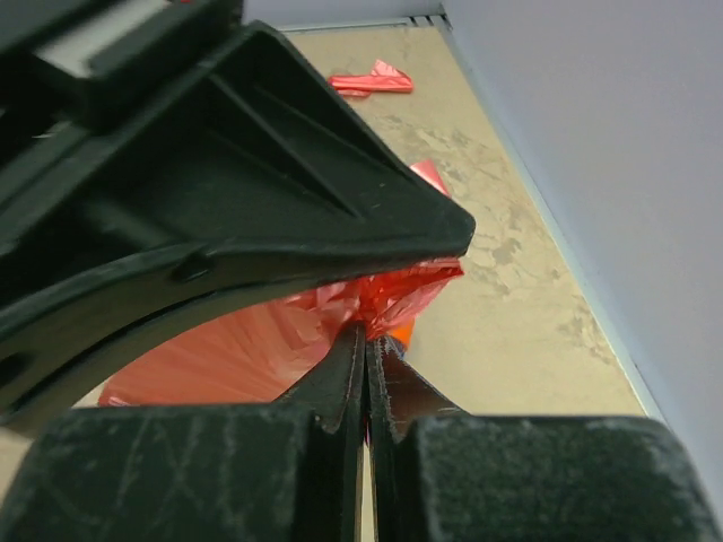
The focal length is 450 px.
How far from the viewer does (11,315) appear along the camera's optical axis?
66 mm

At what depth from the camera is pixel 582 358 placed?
531 mm

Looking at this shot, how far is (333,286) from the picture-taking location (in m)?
0.147

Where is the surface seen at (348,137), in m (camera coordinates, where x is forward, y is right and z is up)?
(0.120, -0.006, 0.038)

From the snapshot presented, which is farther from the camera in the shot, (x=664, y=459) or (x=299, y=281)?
(x=299, y=281)

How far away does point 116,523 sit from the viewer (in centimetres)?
2.9

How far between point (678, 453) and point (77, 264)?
0.315 feet

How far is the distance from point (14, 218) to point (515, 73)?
686mm

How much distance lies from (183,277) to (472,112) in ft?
2.120

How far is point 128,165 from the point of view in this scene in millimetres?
87

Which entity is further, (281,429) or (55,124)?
(55,124)

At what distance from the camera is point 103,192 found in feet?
0.275

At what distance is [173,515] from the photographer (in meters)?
0.029

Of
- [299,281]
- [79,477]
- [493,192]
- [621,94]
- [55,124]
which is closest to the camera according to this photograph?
[79,477]

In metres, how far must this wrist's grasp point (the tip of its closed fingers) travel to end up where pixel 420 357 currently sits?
0.350

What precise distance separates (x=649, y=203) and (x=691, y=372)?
7.73 inches

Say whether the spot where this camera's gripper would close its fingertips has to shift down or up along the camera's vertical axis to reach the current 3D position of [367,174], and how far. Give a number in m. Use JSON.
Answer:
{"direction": "up", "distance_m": 0.046}

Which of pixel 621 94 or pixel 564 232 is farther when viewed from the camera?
pixel 564 232

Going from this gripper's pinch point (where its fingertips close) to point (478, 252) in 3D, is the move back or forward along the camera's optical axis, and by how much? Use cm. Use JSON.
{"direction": "forward", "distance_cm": 40.9}

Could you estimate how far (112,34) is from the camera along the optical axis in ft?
0.265

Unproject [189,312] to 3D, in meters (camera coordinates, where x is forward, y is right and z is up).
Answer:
(0.101, -0.041, -0.008)

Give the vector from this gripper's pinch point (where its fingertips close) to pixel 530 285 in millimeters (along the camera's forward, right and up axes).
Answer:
(407, 202, 9)

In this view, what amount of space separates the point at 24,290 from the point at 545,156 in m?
0.647

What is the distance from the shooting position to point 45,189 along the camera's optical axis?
0.075m

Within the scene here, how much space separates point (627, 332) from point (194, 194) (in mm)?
590

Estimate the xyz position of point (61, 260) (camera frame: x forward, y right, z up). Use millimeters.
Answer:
(81, -57, 3)

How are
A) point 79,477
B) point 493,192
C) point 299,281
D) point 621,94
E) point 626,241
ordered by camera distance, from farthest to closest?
1. point 493,192
2. point 626,241
3. point 621,94
4. point 299,281
5. point 79,477
